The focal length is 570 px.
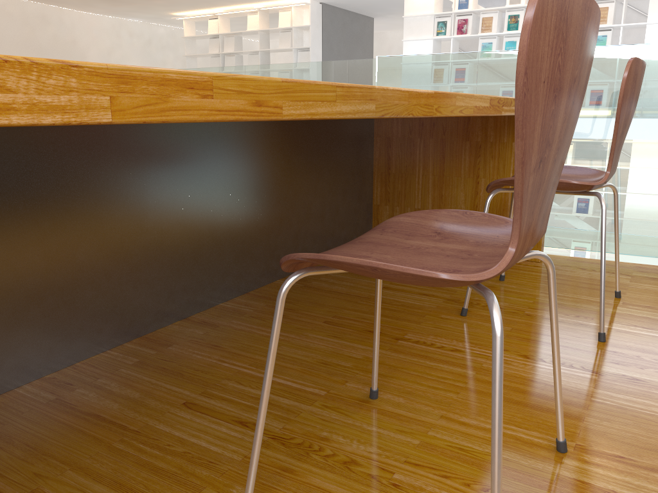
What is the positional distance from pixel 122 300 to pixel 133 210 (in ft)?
0.74

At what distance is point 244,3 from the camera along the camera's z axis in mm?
9533

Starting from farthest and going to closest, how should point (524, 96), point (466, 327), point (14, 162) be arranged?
point (466, 327) → point (14, 162) → point (524, 96)

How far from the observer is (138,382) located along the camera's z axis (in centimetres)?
123

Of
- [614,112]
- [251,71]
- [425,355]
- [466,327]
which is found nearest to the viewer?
[425,355]

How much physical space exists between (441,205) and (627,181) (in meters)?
0.69

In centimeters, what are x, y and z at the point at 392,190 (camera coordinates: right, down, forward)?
(27, -24, 246)

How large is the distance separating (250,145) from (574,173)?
100 centimetres

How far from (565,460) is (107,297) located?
41.2 inches

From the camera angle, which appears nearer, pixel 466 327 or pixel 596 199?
pixel 466 327

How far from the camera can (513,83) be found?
2.23 metres

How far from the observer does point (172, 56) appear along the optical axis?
480 inches

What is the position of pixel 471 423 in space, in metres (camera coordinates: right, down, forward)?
(0.27, 0.33, 1.06)

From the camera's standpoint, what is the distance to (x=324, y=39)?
9.65 meters

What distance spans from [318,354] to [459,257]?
650mm

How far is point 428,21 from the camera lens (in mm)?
8240

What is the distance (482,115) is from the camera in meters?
1.36

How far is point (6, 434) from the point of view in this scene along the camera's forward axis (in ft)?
3.38

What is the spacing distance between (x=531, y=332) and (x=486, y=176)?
895 mm

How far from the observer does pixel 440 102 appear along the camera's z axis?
1111 millimetres

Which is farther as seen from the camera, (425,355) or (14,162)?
(425,355)

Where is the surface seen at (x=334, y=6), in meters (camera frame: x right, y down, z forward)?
(0.09, -4.12, 9.78)

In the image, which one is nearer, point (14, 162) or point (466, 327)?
point (14, 162)
